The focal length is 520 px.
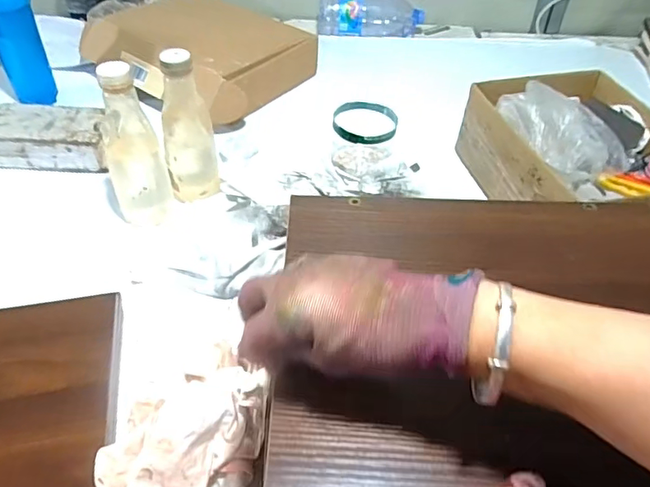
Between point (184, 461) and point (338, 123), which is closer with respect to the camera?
point (184, 461)

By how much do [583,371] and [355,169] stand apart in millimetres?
674

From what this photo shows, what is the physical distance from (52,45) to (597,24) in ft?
4.45

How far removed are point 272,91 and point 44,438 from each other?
2.497 feet

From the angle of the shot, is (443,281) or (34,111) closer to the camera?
(443,281)

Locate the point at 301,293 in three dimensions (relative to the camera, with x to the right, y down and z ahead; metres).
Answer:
(-0.013, 0.028, 0.291)

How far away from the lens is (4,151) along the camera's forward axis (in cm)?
83.3

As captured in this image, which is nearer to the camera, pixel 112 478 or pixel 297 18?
pixel 112 478

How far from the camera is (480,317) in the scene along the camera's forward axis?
0.871ft

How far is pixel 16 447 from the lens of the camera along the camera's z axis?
0.49 metres

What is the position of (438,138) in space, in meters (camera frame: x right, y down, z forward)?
(0.220, -0.203, 1.008)

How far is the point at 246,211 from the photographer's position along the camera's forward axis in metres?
0.71

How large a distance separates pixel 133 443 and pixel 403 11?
1173 mm

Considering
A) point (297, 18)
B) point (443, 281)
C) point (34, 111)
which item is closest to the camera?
point (443, 281)

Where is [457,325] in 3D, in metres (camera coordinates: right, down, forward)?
(0.068, 0.042, 0.267)

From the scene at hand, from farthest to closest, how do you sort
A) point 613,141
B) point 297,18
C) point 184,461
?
point 297,18 > point 613,141 > point 184,461

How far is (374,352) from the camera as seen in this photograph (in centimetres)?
28.0

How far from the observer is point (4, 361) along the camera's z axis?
1.828 ft

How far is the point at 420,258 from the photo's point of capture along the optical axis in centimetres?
47.8

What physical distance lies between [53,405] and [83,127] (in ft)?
1.58

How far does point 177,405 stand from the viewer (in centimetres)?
48.6

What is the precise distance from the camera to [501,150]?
0.80 metres

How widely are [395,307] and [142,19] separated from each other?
991 mm
